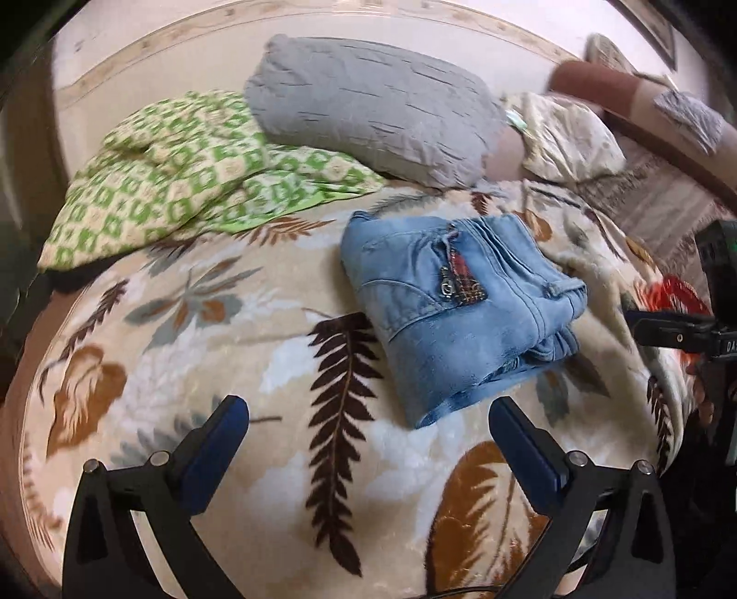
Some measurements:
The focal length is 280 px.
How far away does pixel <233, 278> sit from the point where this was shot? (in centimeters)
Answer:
30.9 cm
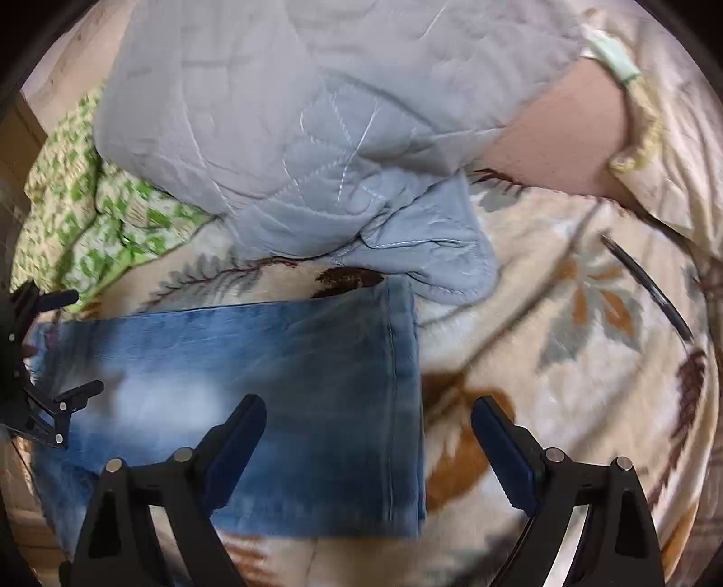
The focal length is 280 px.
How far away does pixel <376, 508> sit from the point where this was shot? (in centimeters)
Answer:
12.8 cm
